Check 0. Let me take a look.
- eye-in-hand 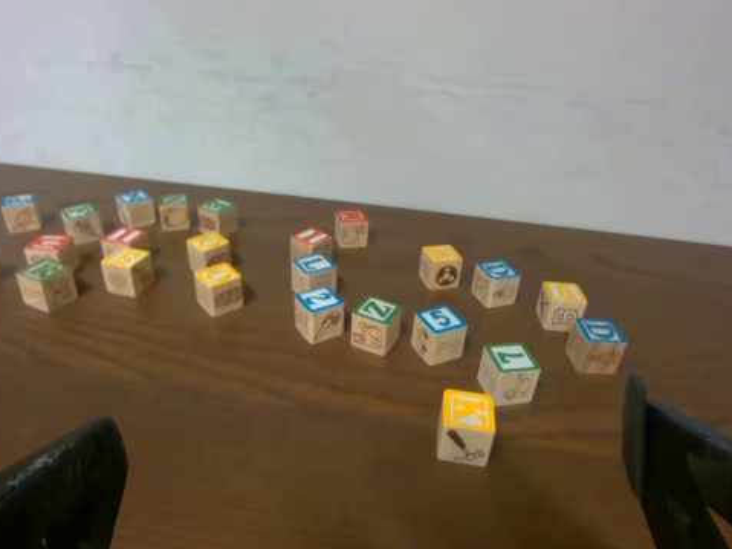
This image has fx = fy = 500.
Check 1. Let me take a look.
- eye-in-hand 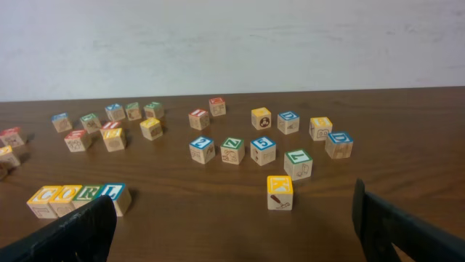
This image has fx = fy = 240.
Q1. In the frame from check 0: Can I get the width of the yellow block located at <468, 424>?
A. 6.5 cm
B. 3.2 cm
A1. B

